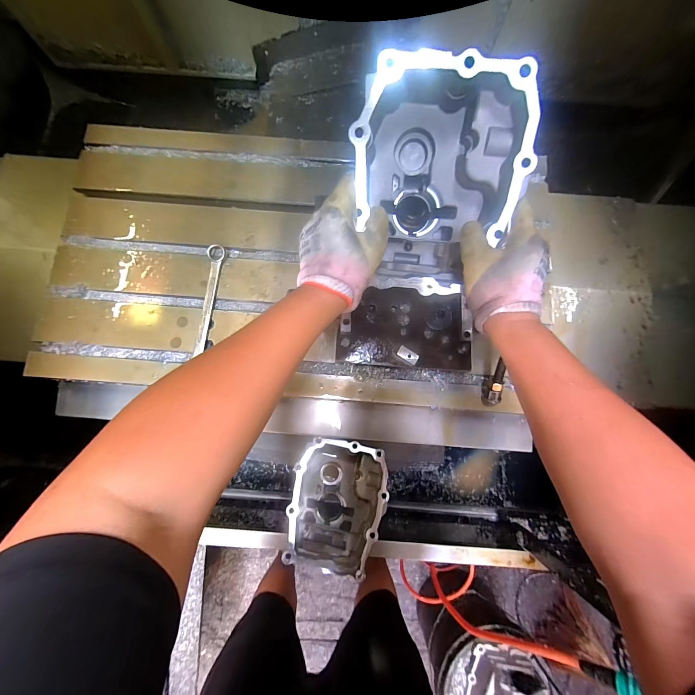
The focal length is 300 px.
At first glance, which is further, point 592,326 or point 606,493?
point 592,326

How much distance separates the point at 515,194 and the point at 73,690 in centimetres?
49.5

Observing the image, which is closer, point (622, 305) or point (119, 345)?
point (119, 345)

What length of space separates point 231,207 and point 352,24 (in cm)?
85.3

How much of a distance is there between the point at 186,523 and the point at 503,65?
482mm

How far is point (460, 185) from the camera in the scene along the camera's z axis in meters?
0.399

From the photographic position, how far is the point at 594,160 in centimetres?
109.5

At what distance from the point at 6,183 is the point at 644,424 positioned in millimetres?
1332

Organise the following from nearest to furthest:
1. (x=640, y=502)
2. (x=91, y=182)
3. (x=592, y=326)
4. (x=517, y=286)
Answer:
1. (x=640, y=502)
2. (x=517, y=286)
3. (x=91, y=182)
4. (x=592, y=326)

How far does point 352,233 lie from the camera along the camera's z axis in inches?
12.40

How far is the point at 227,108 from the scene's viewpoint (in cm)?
115.4

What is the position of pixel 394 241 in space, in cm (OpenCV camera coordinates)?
(7.5, -16.6, 47.8)

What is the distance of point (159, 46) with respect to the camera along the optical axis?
3.397 ft

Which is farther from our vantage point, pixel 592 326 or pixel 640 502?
pixel 592 326

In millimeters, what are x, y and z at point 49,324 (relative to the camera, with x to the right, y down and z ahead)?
(-559, -43, 571)

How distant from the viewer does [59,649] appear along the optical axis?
146 millimetres

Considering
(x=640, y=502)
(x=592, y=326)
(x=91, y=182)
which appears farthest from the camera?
(x=592, y=326)

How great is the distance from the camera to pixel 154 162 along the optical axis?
24.43 inches

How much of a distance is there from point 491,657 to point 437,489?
39.6 cm

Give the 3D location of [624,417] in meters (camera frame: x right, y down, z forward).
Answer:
(0.233, 0.059, 0.257)

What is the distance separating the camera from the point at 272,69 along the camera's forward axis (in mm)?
1082

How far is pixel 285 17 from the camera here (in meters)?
0.953

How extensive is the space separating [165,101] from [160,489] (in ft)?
5.779
